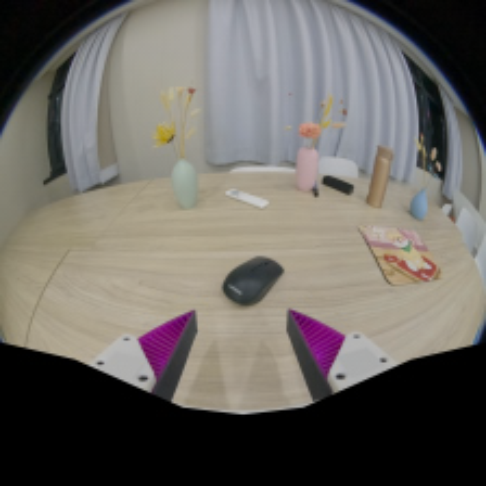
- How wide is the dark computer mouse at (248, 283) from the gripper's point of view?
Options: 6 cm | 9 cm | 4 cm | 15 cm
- 6 cm
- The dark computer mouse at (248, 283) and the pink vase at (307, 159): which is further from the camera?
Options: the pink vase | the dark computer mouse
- the pink vase
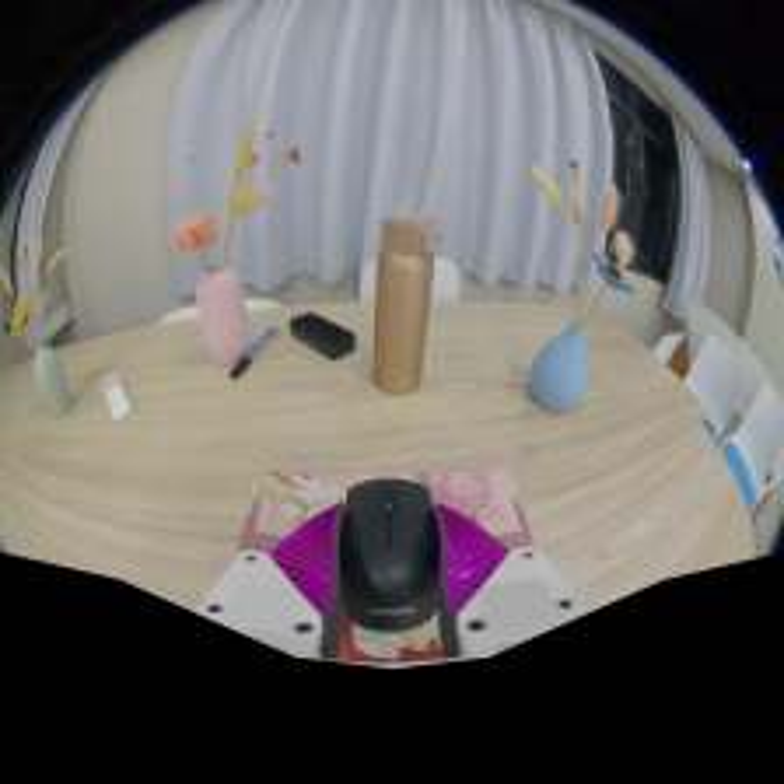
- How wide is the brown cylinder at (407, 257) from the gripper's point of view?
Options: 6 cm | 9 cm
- 6 cm
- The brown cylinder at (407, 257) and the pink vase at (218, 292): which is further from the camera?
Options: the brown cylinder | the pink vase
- the pink vase
